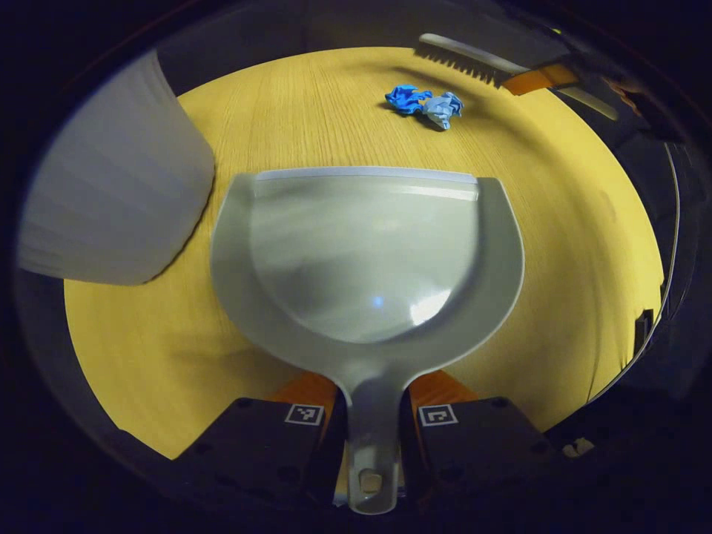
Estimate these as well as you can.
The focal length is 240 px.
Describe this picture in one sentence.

A gripper holds a gray dustpan over a round wooden table, with two crumpled blue scraps, a brush held by another orange-tipped gripper, and a whitish container nearby.

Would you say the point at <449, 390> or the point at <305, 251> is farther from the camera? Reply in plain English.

Seen from the camera, of the point at <449, 390> and the point at <305, 251> the further one is the point at <305, 251>.

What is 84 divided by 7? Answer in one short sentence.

84 divided by 7 is 12.

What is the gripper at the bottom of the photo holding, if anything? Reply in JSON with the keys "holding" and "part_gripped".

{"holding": "gray dustpan", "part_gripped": "handle"}

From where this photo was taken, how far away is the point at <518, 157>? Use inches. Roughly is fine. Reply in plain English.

Measured from the camera, the point at <518, 157> is 6 inches away.

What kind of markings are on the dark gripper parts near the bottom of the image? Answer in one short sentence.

They have small square black-and-white markers on them.

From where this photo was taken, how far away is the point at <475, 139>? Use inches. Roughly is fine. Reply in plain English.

The distance between the lens and the point at <475, 139> is 6 inches.

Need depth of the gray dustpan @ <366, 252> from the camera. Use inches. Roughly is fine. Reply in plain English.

Looking through the camera, the gray dustpan @ <366, 252> is about 5 inches away.

